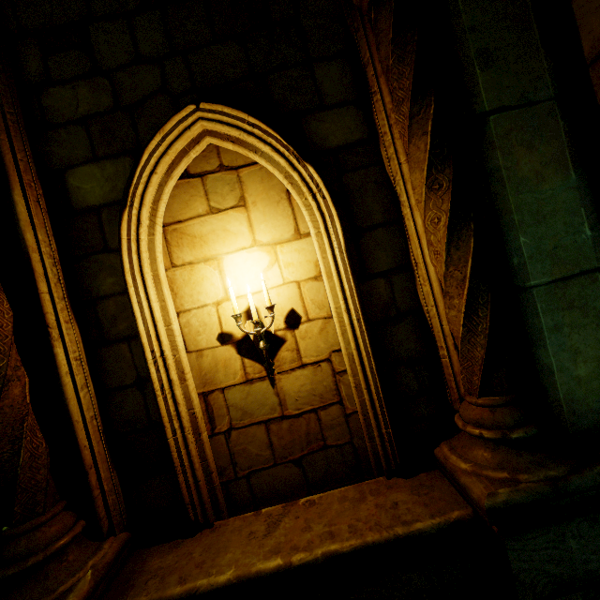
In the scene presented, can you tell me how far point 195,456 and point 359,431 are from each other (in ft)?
5.45

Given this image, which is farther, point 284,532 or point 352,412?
point 352,412

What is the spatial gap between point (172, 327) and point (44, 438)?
1448mm

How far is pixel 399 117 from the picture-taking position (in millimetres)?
2699

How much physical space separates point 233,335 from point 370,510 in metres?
2.02

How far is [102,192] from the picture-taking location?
9.49ft

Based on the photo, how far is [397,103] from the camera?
105 inches

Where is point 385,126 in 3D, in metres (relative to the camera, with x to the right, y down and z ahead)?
(0.82, -1.66, 2.87)

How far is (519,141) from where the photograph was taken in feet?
7.75

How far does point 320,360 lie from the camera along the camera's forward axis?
3.14m

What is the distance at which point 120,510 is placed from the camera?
286 centimetres

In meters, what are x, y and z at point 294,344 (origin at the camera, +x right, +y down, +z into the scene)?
(-0.05, 0.47, 3.13)

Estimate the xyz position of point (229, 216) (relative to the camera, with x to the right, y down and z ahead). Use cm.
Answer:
(-74, -87, 312)

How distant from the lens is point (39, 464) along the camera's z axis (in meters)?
2.62

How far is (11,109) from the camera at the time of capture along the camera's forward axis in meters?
2.83

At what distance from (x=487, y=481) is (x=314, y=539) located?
1.44m

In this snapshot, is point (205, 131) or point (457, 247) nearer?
point (457, 247)

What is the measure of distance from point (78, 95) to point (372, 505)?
4708 mm

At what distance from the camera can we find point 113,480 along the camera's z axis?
112 inches

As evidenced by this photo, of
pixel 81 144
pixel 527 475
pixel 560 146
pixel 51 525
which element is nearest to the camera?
pixel 527 475

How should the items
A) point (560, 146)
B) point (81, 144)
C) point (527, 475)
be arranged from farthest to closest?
1. point (81, 144)
2. point (560, 146)
3. point (527, 475)

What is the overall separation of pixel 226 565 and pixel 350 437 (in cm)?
151
